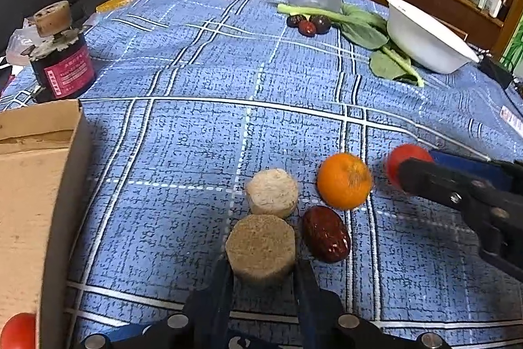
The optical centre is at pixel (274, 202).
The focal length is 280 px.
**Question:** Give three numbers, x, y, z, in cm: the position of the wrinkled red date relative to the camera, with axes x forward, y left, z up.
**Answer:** (13.5, -3.1, -1.9)

